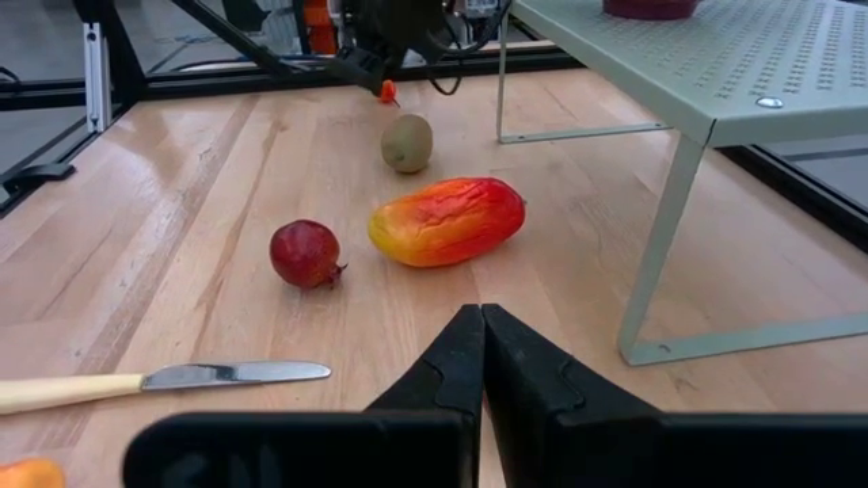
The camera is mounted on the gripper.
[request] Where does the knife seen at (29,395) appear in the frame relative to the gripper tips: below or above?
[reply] The knife seen at (29,395) appears below the gripper tips in the frame.
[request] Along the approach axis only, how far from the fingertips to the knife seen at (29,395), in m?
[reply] Approximately 0.106 metres.
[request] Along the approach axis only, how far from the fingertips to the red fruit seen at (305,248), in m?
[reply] Approximately 0.187 metres.
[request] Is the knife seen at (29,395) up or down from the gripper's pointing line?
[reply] For pointing at the knife seen at (29,395), the required vertical shift in the gripper's frame is down.
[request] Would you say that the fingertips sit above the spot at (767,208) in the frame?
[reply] No.
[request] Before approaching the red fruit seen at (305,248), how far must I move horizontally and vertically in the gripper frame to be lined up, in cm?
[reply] It's 10.2 centimetres to the left and 5.3 centimetres down in the gripper's frame.
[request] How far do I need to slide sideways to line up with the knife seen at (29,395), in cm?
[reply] My estimate is 24.5 centimetres to the left.
